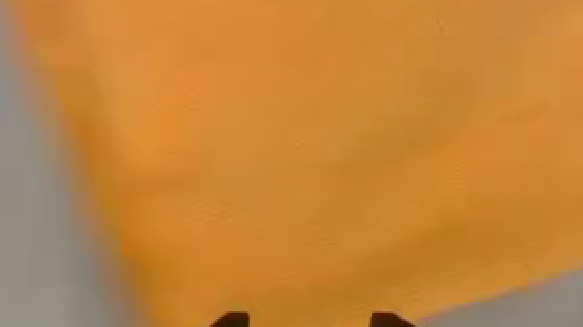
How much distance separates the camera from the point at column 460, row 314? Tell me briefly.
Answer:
Maybe 176 mm.
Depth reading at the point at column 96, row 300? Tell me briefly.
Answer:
Around 164 mm.
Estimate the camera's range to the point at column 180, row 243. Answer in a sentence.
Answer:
The depth is 165 mm.
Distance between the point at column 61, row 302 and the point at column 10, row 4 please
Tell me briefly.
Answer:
roughly 76 mm
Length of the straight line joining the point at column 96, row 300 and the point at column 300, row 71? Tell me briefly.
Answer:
Roughly 80 mm.
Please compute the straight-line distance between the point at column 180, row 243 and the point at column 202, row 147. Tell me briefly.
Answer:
Looks like 26 mm.
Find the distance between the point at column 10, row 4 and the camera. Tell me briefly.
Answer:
About 155 mm from the camera.
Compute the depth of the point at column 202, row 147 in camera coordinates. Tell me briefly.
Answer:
163 mm or so.
